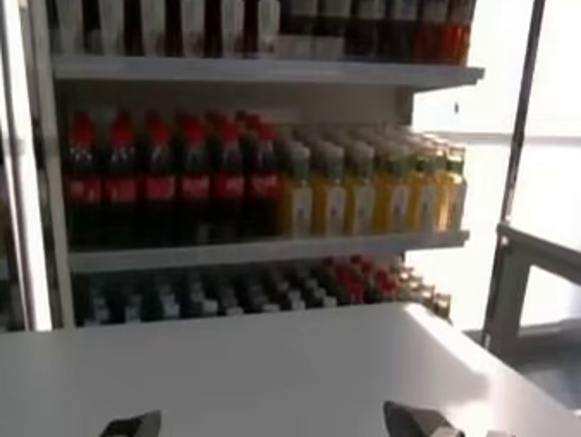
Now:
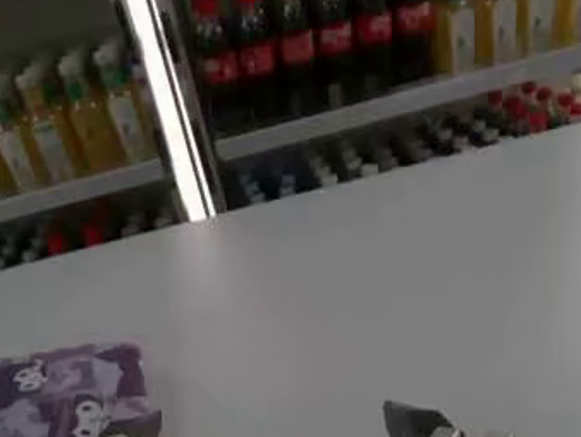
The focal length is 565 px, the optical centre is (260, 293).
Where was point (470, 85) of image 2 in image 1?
[304, 249]
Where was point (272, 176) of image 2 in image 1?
[120, 294]
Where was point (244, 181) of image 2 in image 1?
[93, 294]
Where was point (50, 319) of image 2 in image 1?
out of view
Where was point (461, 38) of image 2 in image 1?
[301, 210]
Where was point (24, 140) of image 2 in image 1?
out of view
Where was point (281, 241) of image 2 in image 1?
[87, 368]
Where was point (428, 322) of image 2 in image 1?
out of view
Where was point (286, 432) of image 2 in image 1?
out of view
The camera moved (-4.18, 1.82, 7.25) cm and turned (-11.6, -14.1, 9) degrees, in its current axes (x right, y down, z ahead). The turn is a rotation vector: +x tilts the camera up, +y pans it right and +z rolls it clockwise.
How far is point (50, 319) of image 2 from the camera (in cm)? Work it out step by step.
In image 1: out of view, so can't triangulate
Depth by eye: about 46.2 cm
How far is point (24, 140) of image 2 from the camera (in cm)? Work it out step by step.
In image 1: out of view, so can't triangulate
Depth by eye: about 102.9 cm
